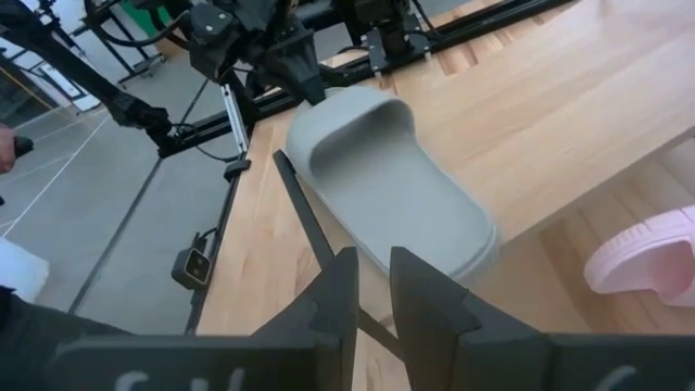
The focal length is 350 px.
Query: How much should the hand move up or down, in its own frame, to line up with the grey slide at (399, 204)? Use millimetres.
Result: 35 millimetres down.
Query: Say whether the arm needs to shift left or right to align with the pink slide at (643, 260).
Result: Right.
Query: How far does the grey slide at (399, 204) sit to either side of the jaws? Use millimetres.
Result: 26 millimetres to the right.
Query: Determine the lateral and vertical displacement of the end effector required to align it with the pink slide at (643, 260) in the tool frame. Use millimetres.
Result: 204 millimetres to the right, 74 millimetres down.
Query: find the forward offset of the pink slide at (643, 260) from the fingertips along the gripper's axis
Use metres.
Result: 0.123 metres.
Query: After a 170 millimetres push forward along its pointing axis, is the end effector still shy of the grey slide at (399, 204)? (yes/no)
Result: No.
